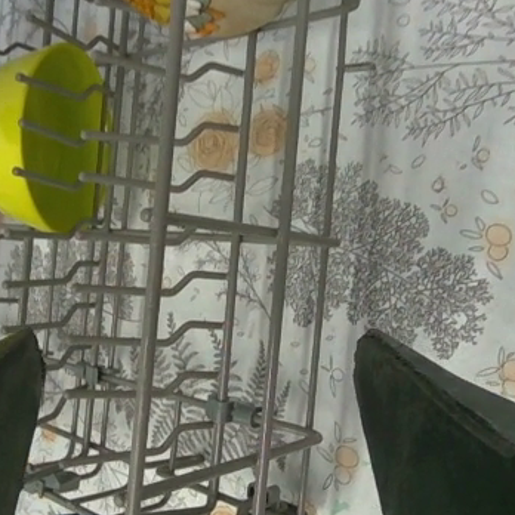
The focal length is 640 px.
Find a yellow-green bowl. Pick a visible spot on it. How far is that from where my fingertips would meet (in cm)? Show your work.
Where the fingertips would meet: pixel (196, 342), depth ≈ 14.9 cm
Yellow-green bowl: pixel (8, 145), depth ≈ 33.0 cm
Ahead = object depth - fingertip depth = 33.0 - 14.9 = 18.1 cm
Right of the fingertips ≈ -9.8 cm
Down from the fingertips ≈ -7.9 cm
Distance = sqrt(ahead^2 + right^2 + down^2) = sqrt(18.1^2 + (-9.8)^2 + (-7.9)^2) = 22.0 cm
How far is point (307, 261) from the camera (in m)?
0.35
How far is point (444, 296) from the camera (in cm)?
29.9
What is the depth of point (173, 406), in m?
0.41
